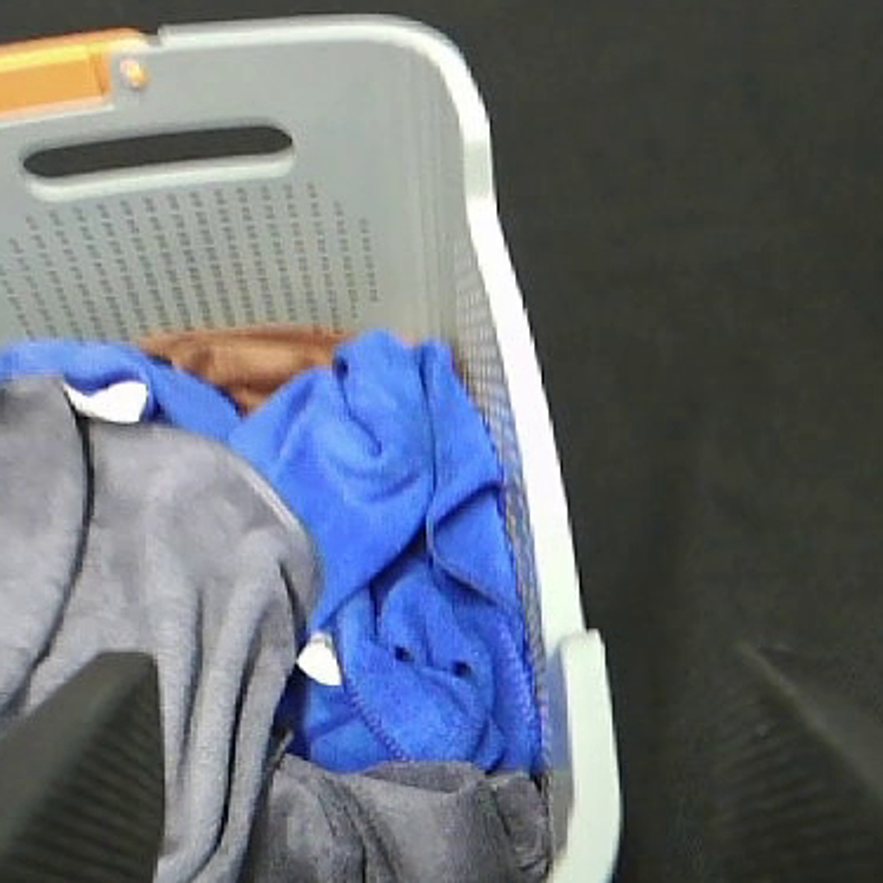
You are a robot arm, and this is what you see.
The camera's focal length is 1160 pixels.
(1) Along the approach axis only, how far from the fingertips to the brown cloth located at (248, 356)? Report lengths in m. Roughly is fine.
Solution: 0.43 m
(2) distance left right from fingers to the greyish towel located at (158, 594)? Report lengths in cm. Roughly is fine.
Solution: Left 9 cm
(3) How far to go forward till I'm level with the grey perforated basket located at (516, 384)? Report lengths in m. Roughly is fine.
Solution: 0.24 m
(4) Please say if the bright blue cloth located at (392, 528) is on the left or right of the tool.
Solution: Left
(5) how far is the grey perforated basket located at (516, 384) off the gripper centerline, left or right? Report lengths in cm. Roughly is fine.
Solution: Right 3 cm
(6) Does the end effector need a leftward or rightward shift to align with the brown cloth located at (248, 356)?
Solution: Left
